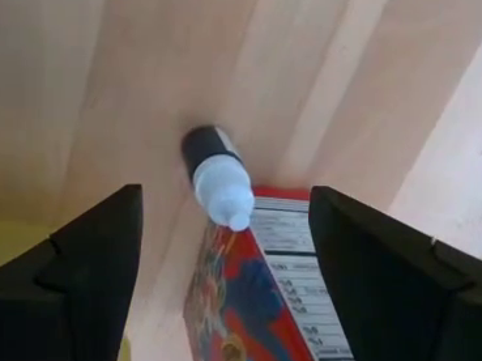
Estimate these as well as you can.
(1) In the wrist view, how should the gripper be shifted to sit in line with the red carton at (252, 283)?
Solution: Right by 0.008 metres; down by 0.034 metres
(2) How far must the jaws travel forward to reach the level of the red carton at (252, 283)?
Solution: 0.011 metres
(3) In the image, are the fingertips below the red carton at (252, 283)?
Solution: No
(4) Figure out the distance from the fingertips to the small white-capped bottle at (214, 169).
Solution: 0.024 metres
